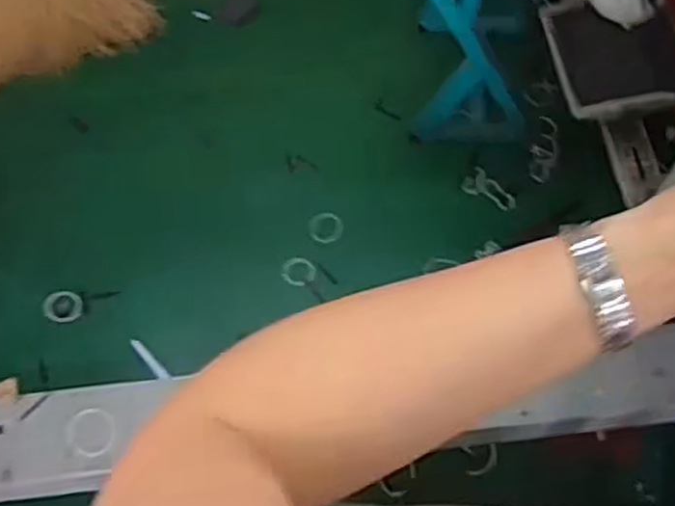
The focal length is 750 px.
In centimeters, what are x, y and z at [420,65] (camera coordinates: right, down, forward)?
(16.7, -36.9, 140.8)

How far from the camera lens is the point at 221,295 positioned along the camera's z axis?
1267mm

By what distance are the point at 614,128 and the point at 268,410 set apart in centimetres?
117.2

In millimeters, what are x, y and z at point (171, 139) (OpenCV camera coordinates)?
(-301, -218, 1413)

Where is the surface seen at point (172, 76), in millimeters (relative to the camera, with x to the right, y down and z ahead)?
(-312, -348, 1458)

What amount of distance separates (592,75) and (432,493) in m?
0.807

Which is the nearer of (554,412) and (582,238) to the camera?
(582,238)

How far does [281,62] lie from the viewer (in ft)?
4.816

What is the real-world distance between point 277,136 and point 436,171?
12.00 inches

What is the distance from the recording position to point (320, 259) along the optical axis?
4.196 feet

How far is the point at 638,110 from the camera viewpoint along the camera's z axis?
4.219 feet

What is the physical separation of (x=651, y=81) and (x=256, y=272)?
78.0 centimetres

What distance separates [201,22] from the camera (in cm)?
151.0

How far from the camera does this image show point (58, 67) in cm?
147.2

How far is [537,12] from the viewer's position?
1381mm

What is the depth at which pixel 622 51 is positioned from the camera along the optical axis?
1309 millimetres

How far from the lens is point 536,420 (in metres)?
0.923

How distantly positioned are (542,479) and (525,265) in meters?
0.990

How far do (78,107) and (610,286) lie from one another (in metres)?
1.343
